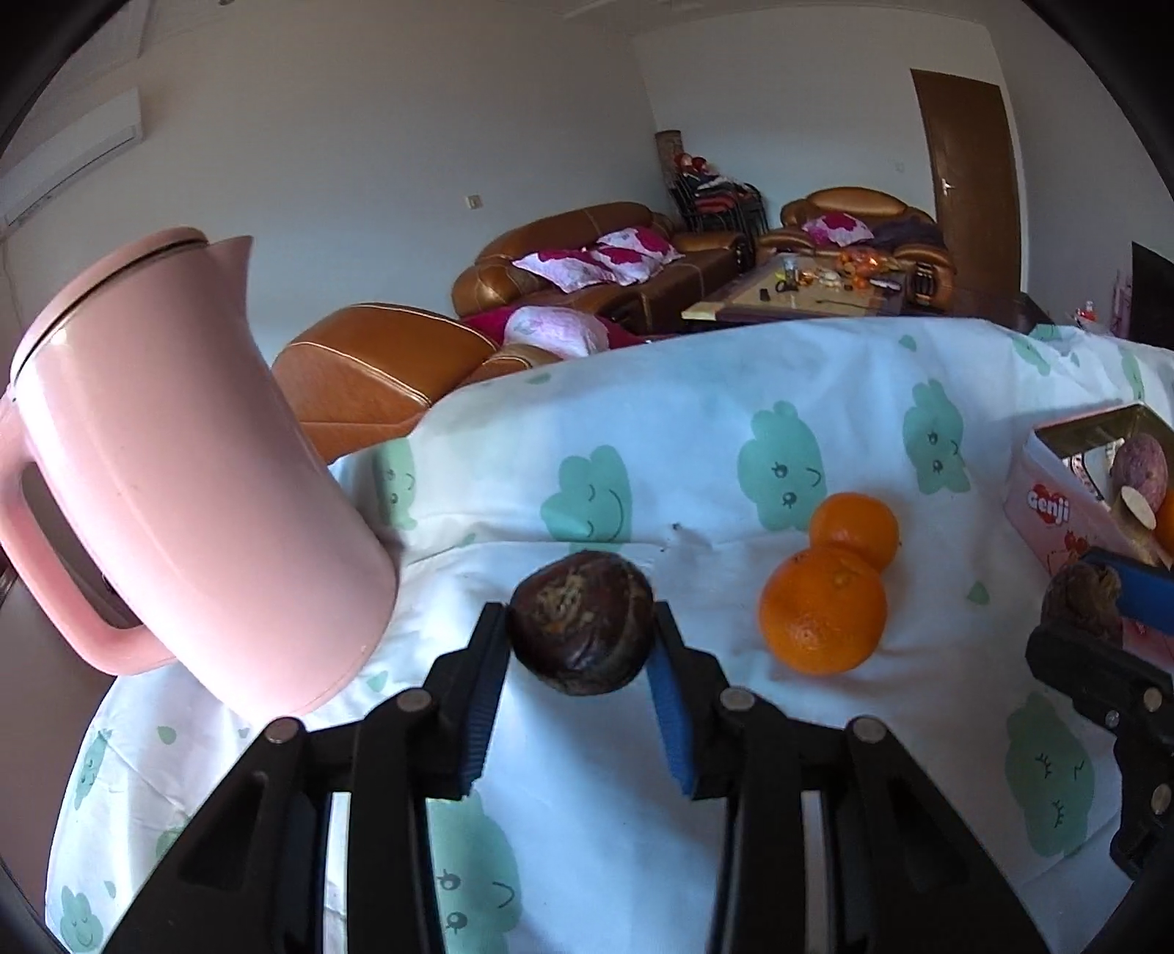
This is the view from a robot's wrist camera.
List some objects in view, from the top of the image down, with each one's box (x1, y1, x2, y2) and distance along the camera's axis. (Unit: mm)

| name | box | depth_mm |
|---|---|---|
| brown leather sofa | [756, 186, 956, 310] | 2383 |
| brown leather sofa | [452, 202, 752, 334] | 2550 |
| pink and white pillow | [802, 211, 874, 247] | 2418 |
| pink and white pillow | [597, 226, 683, 264] | 2567 |
| pink and white pillow | [590, 245, 663, 286] | 2270 |
| pink and white pillow | [512, 250, 618, 293] | 2051 |
| coffee table | [682, 255, 908, 331] | 1482 |
| brown leather sofa | [272, 303, 560, 463] | 931 |
| pink and white pillow | [504, 306, 609, 360] | 1156 |
| orange fruit | [809, 492, 900, 572] | 149 |
| orange fruit | [759, 545, 887, 675] | 121 |

